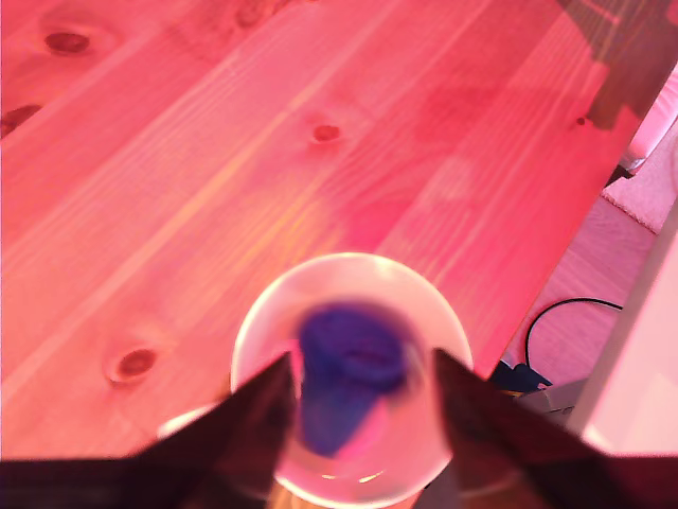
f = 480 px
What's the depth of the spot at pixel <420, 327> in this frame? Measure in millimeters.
about 185 millimeters

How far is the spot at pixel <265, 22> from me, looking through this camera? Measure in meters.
about 0.296 meters

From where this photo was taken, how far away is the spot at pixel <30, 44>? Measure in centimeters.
about 26.7 centimeters

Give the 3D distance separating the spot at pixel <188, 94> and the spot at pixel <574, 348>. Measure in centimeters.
about 104.7 centimeters

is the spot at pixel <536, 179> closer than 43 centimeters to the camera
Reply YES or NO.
YES

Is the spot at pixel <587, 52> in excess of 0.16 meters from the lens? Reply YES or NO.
YES

